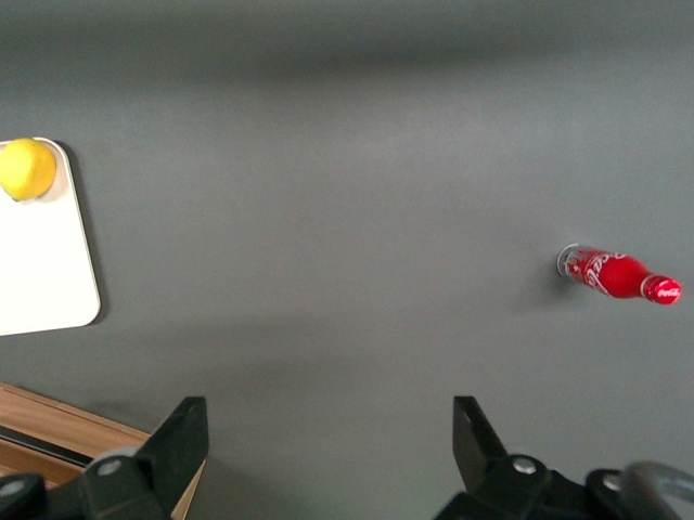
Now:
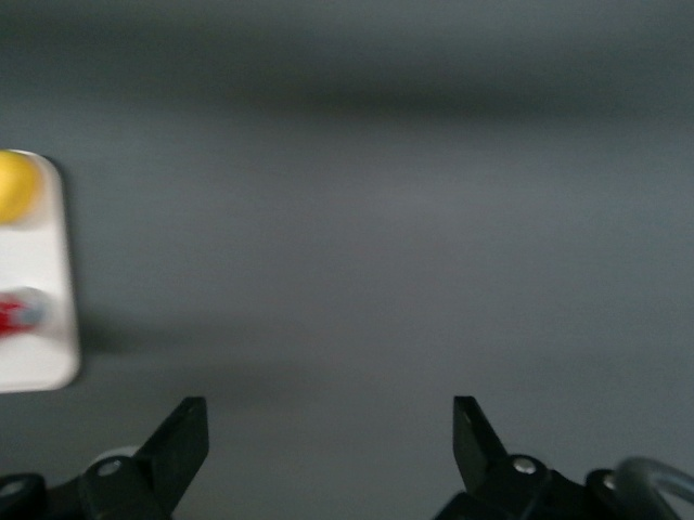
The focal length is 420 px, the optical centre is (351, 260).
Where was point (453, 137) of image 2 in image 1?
[391, 88]
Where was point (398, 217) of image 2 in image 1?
[348, 164]
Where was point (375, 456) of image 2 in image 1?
[349, 371]
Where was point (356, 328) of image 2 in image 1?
[321, 263]
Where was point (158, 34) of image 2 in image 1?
[131, 28]
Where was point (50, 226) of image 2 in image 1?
[66, 198]
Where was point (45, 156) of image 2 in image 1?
[54, 140]
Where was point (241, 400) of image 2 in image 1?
[232, 329]
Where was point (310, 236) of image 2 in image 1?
[275, 188]
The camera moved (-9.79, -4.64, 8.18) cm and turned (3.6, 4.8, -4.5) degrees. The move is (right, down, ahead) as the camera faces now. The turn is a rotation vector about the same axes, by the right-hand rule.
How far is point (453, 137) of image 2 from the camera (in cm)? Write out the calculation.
In image 1: (391, 88)
Lens distortion: small
Without the rotation = (391, 88) rotated by (-3.6, -4.8, 4.5) degrees = (367, 121)
Disparity in x = 367 - 453 = -86 px
Pixels from centre = 367 - 351 = 16 px
Depth = (focal length * move right - pixels from centre * move ahead) / disparity = (420 * (-9.79) - 16 * 8.18) / (-86) = (-4111.8 - 130.88) / (-86) = -4242.68 / (-86) = 49.3 cm
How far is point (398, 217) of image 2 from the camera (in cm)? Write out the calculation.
In image 1: (348, 164)
Lens distortion: small
Without the rotation = (348, 164) rotated by (-3.6, -4.8, 4.5) degrees = (319, 190)
Disparity in x = 319 - 398 = -79 px
Pixels from centre = 319 - 351 = -32 px
Depth = (focal length * move right - pixels from centre * move ahead) / disparity = (420 * (-9.79) - (-32) * 8.18) / (-79) = (-4111.8 - (-261.76)) / (-79) = -3850.04 / (-79) = 48.7 cm
